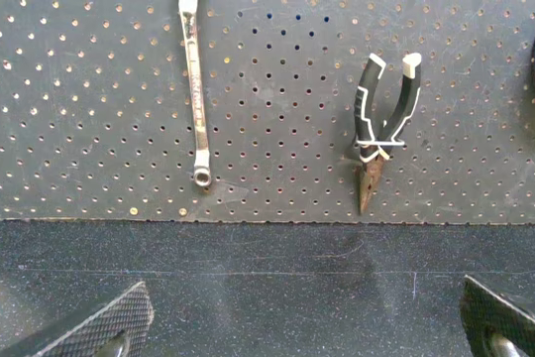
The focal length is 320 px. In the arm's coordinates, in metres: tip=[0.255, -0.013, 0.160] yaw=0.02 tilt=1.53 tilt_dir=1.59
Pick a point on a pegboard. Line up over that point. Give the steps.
Pegboard: at (507, 158)
Where the gripper would land: below the picture
Error right in the picture ≈ 0.216 m
Error up in the picture ≈ 0.262 m
Picture right, in the arm's axes = (cos(yaw), sin(yaw)) = (cos(0.02), sin(0.02)) = (1.000, 0.020)
Picture up, in the arm's axes = (-sin(yaw), cos(yaw)) = (-0.020, 1.000)
Move = error right × picture right + error up × picture up = 0.216 × (1.000, 0.020) + 0.262 × (-0.020, 1.000) = (0.211, 0.266) m
Target = tip + move = (0.255, -0.013) + (0.211, 0.266) = (0.466, 0.253) m
Distance to move = √(0.211² + 0.266²) = 0.340 m
Already lined up (within 0.02 m)? 0.340 ≥ 0.02, so no
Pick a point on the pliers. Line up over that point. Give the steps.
Pliers: at (374, 147)
Where the gripper would land: below the picture
Error right in the picture ≈ 0.060 m
Error up in the picture ≈ 0.214 m
Picture right, in the arm's axes = (cos(yaw), sin(yaw)) = (cos(0.02), sin(0.02)) = (1.000, 0.020)
Picture up, in the arm's axes = (-sin(yaw), cos(yaw)) = (-0.020, 1.000)
Move = error right × picture right + error up × picture up = 0.060 × (1.000, 0.020) + 0.214 × (-0.020, 1.000) = (0.056, 0.215) m
Target = tip + move = (0.255, -0.013) + (0.056, 0.215) = (0.311, 0.202) m
Distance to move = √(0.056² + 0.215²) = 0.222 m
Already lined up (within 0.02 m)? 0.222 ≥ 0.02, so no
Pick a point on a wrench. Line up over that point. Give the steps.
Wrench: at (192, 31)
Where the gripper would land: below the picture
Error right in the picture ≈ -0.109 m
Error up in the picture ≈ 0.229 m
Picture right, in the arm's axes = (cos(yaw), sin(yaw)) = (cos(0.02), sin(0.02)) = (1.000, 0.020)
Picture up, in the arm's axes = (-sin(yaw), cos(yaw)) = (-0.020, 1.000)
Move = error right × picture right + error up × picture up = -0.109 × (1.000, 0.020) + 0.229 × (-0.020, 1.000) = (-0.114, 0.227) m
Target = tip + move = (0.255, -0.013) + (-0.114, 0.227) = (0.141, 0.214) m
Distance to move = √((-0.114)² + 0.227²) = 0.254 m
Already lined up (within 0.02 m)? 0.254 ≥ 0.02, so no
